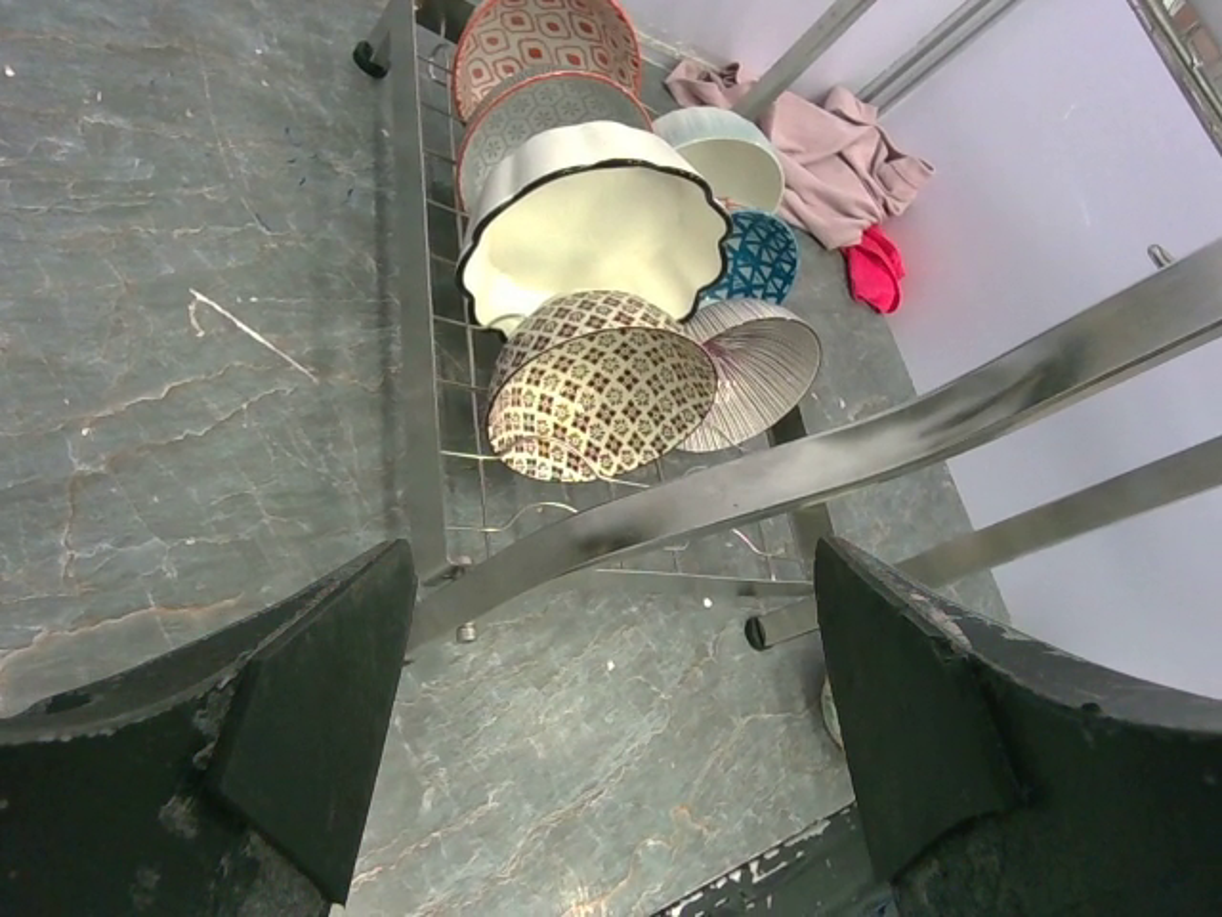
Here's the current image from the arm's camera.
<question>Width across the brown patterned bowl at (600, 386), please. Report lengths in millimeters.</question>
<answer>109 mm.</answer>
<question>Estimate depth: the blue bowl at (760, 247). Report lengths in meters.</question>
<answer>0.472 m.</answer>
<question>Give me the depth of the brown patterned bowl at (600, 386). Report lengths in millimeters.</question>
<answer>392 mm.</answer>
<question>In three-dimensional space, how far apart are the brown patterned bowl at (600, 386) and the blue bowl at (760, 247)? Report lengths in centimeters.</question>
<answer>16.0 cm.</answer>
